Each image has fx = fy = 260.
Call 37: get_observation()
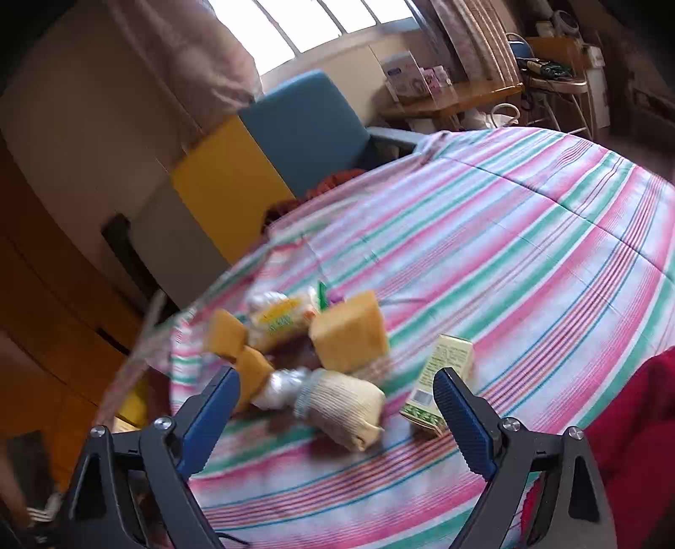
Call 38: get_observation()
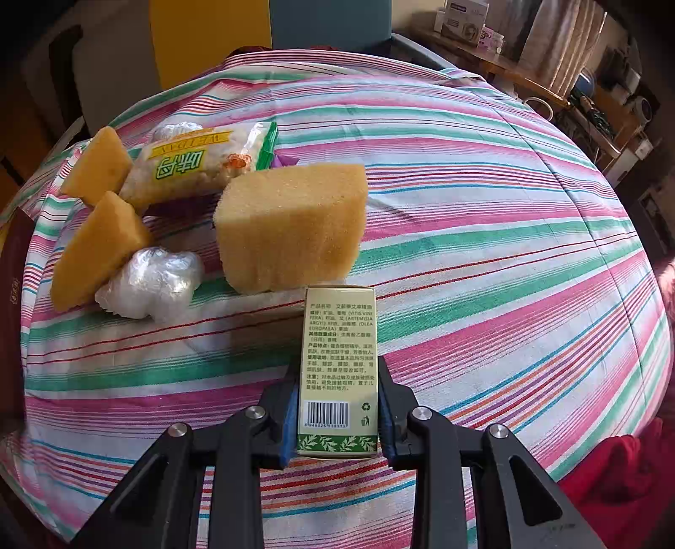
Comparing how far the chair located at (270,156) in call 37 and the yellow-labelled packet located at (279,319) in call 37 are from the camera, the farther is the chair.
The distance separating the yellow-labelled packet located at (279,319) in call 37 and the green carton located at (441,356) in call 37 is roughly 0.172 m.
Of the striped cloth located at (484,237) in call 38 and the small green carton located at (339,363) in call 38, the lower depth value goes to the small green carton.
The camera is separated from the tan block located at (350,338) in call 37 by 0.225 m.
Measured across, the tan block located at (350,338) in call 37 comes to 0.066 m.
